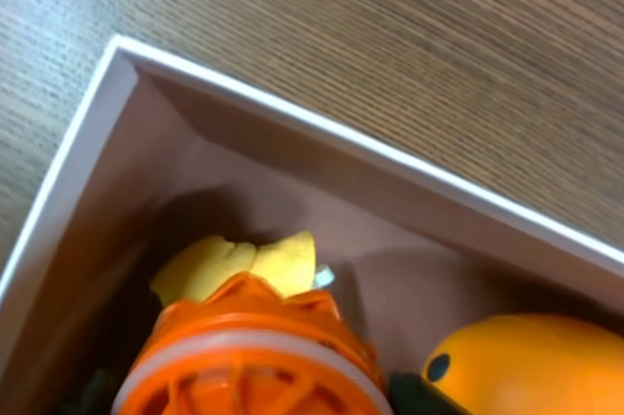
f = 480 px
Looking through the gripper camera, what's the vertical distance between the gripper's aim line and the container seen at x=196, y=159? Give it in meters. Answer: 0.020 metres up
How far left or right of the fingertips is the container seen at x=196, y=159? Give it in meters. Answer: 0.024 metres to the left
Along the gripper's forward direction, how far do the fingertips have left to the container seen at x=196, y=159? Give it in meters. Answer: ~0.088 metres
